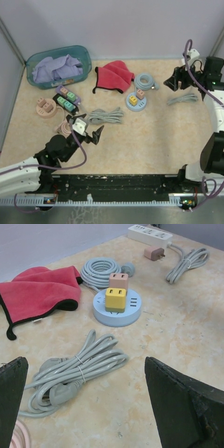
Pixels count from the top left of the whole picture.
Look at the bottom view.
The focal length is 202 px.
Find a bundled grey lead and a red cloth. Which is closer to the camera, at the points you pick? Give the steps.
Bundled grey lead: pixel (80, 369), depth ≈ 32.8 cm
Red cloth: pixel (35, 294), depth ≈ 50.9 cm
Depths: 32.8 < 50.9
Answer: bundled grey lead
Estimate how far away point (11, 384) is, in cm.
11.9
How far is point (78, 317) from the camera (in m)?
0.472
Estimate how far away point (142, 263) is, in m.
0.604
